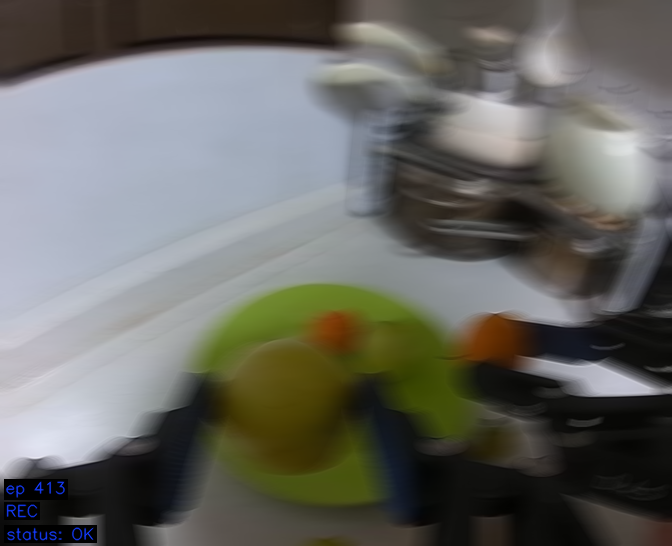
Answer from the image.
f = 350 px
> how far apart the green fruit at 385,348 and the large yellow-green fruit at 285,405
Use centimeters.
17.3
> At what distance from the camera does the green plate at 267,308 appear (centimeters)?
32.2
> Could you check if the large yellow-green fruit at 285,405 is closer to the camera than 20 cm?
yes
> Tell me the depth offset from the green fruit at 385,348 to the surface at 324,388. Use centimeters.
-15.8
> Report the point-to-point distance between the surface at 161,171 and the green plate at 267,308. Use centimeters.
16.5
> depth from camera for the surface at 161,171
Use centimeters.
28.6
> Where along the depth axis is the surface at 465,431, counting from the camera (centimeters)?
24.7
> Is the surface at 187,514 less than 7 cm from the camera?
no
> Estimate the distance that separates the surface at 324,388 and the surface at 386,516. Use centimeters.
15.7
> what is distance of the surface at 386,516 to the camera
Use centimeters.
18.8
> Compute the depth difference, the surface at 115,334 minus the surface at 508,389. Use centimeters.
16.3
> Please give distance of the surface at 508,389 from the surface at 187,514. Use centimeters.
20.1
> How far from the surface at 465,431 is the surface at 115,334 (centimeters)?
33.2
